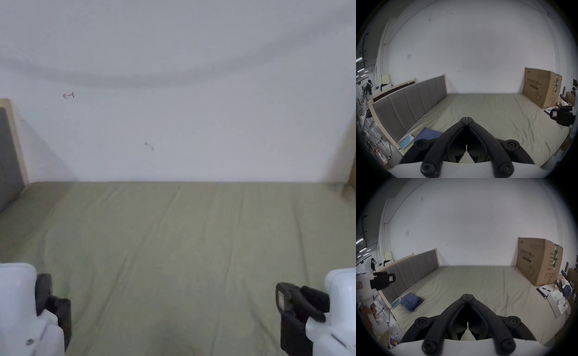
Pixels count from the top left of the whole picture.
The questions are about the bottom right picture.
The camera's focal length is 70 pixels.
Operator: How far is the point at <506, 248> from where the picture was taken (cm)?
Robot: Approx. 92.7 centimeters.
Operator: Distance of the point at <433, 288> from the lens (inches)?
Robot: Approx. 24.0 inches.
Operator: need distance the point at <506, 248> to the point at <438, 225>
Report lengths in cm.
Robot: Approx. 128.3 centimeters.
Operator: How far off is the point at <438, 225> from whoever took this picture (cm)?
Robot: Approx. 101.1 centimeters.
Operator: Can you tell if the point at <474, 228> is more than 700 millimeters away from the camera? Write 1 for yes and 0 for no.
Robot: 1
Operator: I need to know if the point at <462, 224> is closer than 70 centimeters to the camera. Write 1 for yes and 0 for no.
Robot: 0
